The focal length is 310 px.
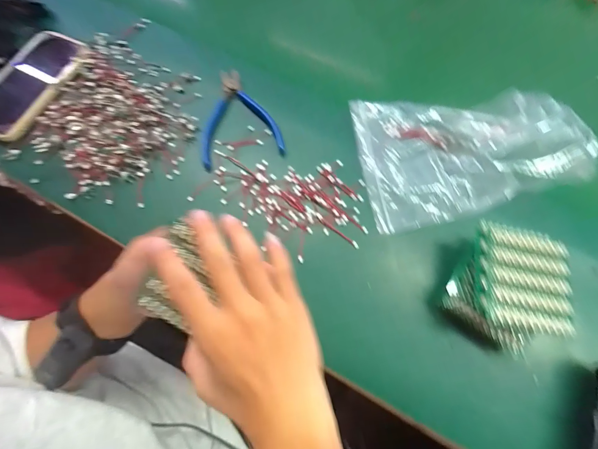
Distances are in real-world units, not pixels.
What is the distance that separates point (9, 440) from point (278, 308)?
24.4 cm

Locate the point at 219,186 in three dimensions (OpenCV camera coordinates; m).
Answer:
(-0.097, -0.046, 0.376)

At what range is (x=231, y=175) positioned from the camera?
1.251 feet

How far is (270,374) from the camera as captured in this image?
0.198 metres

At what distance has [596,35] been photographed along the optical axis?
529 mm

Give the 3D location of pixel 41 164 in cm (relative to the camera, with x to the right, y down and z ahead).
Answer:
(-32.6, -7.7, 39.1)

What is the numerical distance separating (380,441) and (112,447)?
571 millimetres

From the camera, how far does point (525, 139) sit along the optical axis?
1.072ft

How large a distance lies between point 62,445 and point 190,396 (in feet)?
0.533

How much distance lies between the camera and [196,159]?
39.0 cm

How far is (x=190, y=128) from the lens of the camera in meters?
0.403

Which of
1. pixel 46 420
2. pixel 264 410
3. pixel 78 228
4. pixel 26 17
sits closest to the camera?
pixel 264 410

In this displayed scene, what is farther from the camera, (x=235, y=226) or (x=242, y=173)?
(x=242, y=173)

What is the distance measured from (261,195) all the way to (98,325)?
8.64 inches

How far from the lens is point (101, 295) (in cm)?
31.5

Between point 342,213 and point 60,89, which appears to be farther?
point 60,89

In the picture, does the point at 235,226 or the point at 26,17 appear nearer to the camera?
the point at 235,226

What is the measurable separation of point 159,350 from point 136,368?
3.5 centimetres

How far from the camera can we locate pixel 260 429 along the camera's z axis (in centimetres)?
19.5

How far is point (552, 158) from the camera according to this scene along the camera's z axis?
0.319 meters

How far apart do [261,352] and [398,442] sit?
2.100ft

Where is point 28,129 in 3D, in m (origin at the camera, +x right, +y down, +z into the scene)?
(-0.352, -0.124, 0.401)

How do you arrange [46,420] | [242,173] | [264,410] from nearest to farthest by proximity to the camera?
[264,410], [46,420], [242,173]
